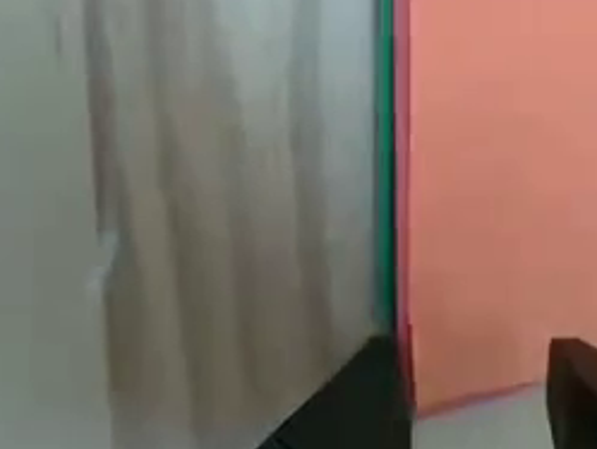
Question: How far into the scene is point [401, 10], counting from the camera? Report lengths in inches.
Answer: 4.0 inches

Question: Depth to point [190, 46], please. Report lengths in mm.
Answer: 99 millimetres

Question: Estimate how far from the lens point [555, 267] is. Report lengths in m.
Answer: 0.112 metres

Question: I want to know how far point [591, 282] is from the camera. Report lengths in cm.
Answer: 11.4 centimetres

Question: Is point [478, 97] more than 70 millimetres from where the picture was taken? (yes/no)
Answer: Yes

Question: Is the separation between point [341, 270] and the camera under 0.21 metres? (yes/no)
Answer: Yes

